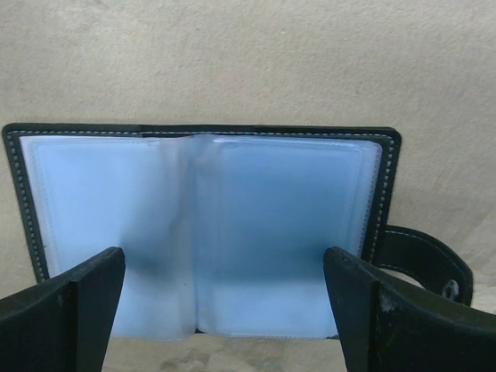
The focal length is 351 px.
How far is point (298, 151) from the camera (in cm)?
13.7
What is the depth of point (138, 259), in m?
0.15
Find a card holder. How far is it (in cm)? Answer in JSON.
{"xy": [204, 223], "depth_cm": 15.1}
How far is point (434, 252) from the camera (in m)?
0.15
